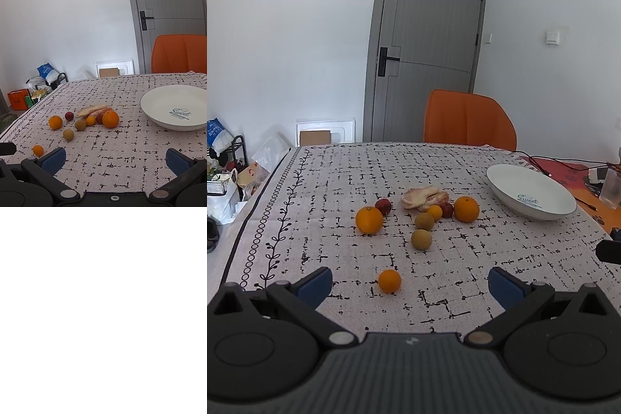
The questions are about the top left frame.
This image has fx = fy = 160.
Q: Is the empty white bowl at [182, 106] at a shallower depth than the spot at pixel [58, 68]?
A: Yes
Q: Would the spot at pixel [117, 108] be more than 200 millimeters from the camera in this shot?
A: Yes
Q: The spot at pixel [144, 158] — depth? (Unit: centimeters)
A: Close to 26.4 centimeters.
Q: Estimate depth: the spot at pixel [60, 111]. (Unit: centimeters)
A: It's roughly 49.2 centimeters from the lens.
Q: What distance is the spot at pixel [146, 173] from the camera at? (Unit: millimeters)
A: It's roughly 233 millimeters from the lens.
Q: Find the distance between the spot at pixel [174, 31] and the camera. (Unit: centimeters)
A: About 153.0 centimeters from the camera.
